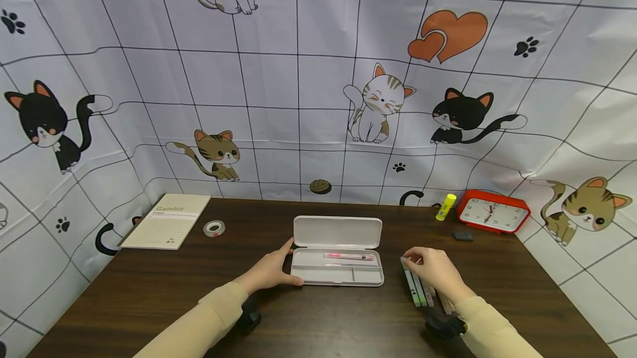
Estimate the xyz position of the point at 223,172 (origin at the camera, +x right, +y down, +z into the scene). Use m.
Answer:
(-0.273, -0.020, 0.666)

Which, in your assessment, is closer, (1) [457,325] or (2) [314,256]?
(1) [457,325]

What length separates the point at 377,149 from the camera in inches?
24.22

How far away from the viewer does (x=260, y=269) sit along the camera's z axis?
0.448 m

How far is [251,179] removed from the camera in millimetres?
681

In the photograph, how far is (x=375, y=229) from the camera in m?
0.550

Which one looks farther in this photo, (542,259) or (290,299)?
(542,259)

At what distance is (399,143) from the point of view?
60.0cm

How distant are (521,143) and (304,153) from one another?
497 mm

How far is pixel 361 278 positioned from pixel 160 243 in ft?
1.600

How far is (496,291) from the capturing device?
0.489 m

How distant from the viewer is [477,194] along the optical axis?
63.6 cm

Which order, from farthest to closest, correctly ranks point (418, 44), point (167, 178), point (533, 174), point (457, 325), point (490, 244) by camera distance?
point (167, 178) → point (490, 244) → point (533, 174) → point (418, 44) → point (457, 325)

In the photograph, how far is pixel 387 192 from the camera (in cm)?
70.3

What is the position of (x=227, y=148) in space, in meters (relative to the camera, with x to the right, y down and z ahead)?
(-0.245, -0.086, 0.619)

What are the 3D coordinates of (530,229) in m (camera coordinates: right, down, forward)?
(0.525, 0.142, 0.603)

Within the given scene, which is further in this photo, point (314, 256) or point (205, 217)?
point (205, 217)

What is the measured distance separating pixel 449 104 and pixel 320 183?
0.379 meters

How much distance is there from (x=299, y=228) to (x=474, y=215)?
0.485 meters

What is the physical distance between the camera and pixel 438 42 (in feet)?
1.440

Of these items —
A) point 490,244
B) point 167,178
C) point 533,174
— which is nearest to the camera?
point 533,174

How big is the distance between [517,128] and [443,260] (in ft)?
1.148

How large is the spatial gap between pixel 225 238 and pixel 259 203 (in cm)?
14.8
